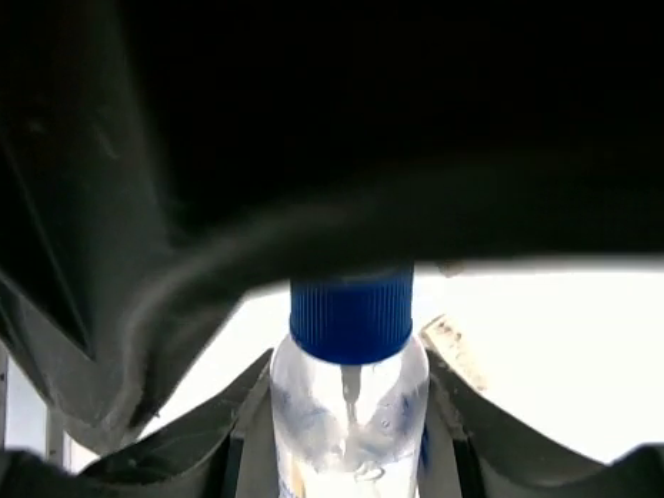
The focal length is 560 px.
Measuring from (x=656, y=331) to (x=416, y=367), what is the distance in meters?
0.360

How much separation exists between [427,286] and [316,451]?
0.258m

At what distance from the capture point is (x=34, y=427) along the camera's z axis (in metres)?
0.296

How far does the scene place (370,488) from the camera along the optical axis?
4.20 inches

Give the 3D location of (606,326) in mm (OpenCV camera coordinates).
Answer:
(190, 53, 380)

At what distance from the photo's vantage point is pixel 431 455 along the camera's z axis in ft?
0.319

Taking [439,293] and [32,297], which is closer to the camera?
[32,297]

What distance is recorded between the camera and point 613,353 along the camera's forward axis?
378mm

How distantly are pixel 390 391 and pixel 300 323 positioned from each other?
2.1 centimetres

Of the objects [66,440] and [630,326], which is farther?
[630,326]

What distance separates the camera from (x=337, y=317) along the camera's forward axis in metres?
0.093

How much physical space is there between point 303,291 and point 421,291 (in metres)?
0.264

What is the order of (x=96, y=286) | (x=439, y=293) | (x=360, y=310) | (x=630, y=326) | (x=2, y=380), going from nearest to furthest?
(x=96, y=286) < (x=360, y=310) < (x=2, y=380) < (x=439, y=293) < (x=630, y=326)

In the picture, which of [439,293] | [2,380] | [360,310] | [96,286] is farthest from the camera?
[439,293]

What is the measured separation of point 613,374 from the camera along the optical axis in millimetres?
376

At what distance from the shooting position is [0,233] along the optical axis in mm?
65

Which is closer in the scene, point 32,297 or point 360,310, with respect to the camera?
point 32,297

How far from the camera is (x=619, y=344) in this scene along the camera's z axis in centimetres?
38.1

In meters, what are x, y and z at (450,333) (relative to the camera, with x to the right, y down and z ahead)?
(0.073, 0.052, 0.345)

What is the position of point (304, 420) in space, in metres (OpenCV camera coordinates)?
(-0.005, 0.031, 0.102)

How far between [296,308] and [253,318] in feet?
0.756

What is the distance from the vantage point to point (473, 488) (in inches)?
2.48
